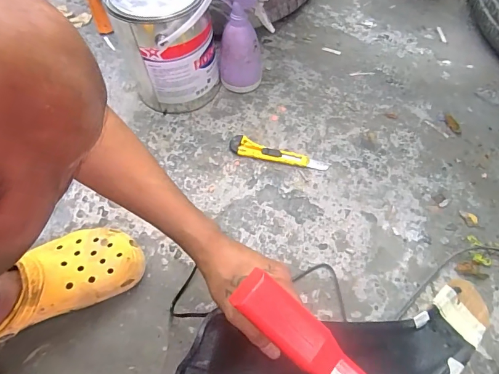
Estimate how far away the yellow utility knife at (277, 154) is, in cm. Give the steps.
Opposite edges: (229, 144), (327, 164)
Physical size across the view ≈ 18.0 cm
Size in the image = √((327 − 229)² + (164 − 144)²) = 100 px
Focal length ≈ 370 px
Depth = focal length × physical size ÷ size in the image = 370 × 18.0 ÷ 100 = 66.6 cm
